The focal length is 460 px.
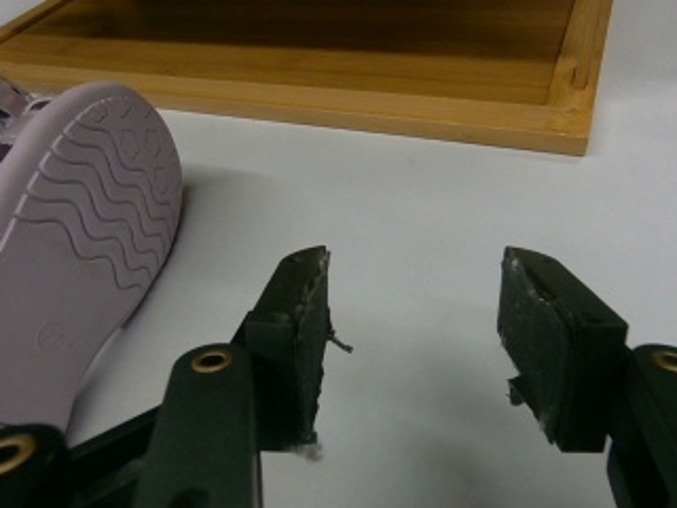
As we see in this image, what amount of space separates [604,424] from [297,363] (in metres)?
0.050

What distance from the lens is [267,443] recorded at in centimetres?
7.7

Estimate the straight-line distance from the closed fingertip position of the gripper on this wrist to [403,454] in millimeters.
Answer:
53

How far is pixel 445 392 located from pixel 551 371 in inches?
2.61

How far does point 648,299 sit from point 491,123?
9.7cm

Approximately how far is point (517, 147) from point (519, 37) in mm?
91

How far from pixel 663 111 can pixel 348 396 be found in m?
0.184

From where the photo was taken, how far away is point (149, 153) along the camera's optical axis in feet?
0.602

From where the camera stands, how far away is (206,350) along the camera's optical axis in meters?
0.074

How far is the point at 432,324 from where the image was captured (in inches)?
5.95

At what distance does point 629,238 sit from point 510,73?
0.366ft

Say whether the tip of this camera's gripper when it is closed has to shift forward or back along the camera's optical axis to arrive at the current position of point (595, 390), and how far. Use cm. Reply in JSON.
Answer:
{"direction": "back", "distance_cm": 4.3}

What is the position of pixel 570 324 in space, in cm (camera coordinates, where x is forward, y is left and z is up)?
(6.9, -3.6, -1.1)

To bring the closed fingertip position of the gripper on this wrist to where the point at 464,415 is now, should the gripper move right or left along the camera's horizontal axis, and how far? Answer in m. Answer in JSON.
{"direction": "right", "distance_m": 0.018}

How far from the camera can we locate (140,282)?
0.588 feet

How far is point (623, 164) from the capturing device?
0.579ft

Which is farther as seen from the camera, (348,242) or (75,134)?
(348,242)

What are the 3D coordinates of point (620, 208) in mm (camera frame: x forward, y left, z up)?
(164, -106, 17)

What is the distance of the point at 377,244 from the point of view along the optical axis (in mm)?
178

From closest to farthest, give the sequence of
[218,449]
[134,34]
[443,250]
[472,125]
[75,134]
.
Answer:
[218,449] → [75,134] → [443,250] → [472,125] → [134,34]

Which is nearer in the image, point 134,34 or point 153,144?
point 153,144

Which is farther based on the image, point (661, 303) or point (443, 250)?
point (443, 250)

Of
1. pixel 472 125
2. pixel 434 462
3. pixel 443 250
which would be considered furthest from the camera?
pixel 472 125

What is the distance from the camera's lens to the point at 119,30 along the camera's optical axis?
0.363 meters

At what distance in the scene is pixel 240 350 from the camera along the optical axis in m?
0.073

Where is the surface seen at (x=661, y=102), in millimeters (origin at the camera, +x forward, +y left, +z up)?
(195, -145, 68)

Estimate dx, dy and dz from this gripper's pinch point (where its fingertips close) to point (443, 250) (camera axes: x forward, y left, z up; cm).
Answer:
(5.8, -2.1, 0.8)
